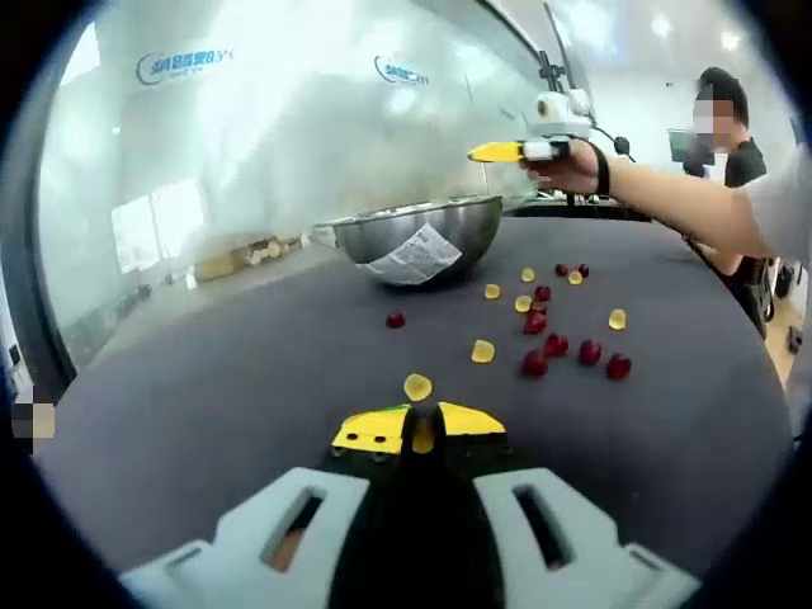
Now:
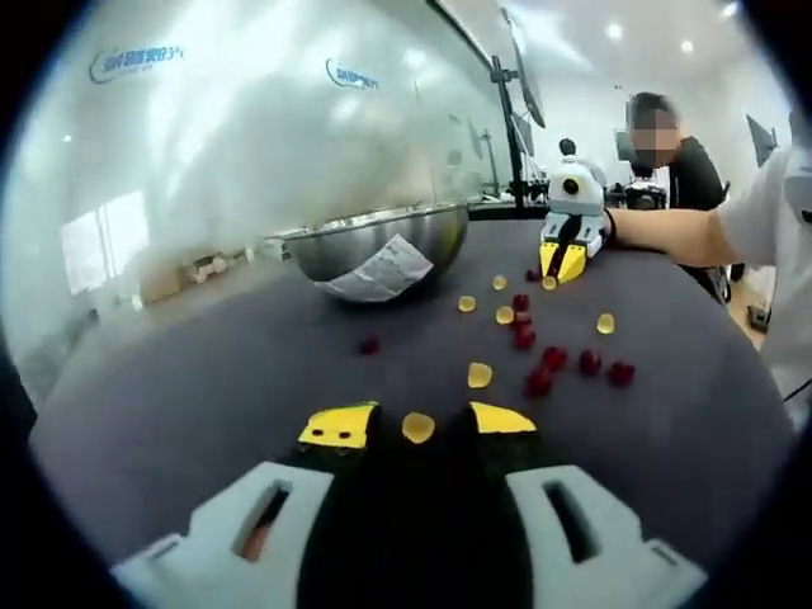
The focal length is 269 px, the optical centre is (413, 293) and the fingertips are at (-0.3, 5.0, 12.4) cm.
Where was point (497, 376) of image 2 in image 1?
[500, 355]
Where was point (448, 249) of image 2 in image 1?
[480, 239]
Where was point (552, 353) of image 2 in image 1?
[554, 340]
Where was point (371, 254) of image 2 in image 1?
[404, 240]
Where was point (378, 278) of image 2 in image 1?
[411, 262]
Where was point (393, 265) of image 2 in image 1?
[424, 251]
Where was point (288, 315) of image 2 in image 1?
[331, 295]
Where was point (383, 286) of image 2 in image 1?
[416, 270]
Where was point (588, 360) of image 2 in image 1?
[587, 350]
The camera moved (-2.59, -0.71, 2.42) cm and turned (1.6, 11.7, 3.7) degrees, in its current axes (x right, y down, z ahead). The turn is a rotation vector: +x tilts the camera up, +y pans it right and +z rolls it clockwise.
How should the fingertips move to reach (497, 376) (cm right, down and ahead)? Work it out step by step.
Match in image 1: (500, 355)
Lens distortion: small
Without the rotation = (500, 355) rotated by (-1.6, -11.7, -3.7) degrees = (447, 356)
Disparity in x = 447 - 497 = -50 px
Pixels from centre = 447 - 413 = 34 px
Depth = (focal length · move right - pixels from centre · move ahead) / disparity = (269 · (-2.59) - 34 · 2.42) / (-50) = (-696.71 - 82.28) / (-50) = -778.99 / (-50) = 15.6 cm
Right of the camera ≈ 5.3 cm
Down from the camera ≈ 5.1 cm
Offset = (right, down, depth) - fingertips = (5.3, 5.1, 15.6) - (-0.3, 5.0, 12.4) = (5.6, 0.1, 3.2) cm
If I closed now, would that point be between the fingertips? no
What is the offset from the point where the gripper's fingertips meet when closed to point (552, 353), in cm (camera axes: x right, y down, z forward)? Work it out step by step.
Match in image 1: (554, 340)
Lens distortion: significant, but it mostly cancels in the depth
Without the rotation = (554, 340) rotated by (-1.6, -11.7, -3.7) degrees = (493, 337)
Disparity in x = 493 - 552 = -59 px
Pixels from centre = 493 - 413 = 80 px
Depth = (focal length · move right - pixels from centre · move ahead) / disparity = (269 · (-2.59) - 80 · 2.42) / (-59) = (-696.71 - 193.6) / (-59) = -890.31 / (-59) = 15.1 cm
Right of the camera ≈ 8.8 cm
Down from the camera ≈ 3.8 cm
Offset = (right, down, depth) - fingertips = (8.8, 3.8, 15.1) - (-0.3, 5.0, 12.4) = (9.1, -1.2, 2.7) cm
If I closed now, would that point be between the fingertips? no
